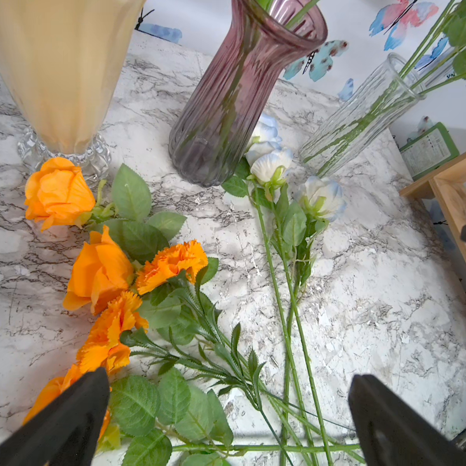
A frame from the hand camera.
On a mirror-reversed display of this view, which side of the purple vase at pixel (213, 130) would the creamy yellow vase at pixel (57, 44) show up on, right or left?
Right.

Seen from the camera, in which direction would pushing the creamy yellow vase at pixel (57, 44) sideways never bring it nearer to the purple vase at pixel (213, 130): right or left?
Left.

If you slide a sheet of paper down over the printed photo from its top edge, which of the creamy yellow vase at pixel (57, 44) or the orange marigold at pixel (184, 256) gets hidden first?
The creamy yellow vase.

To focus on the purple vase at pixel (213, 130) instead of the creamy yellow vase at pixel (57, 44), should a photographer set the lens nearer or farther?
Farther.

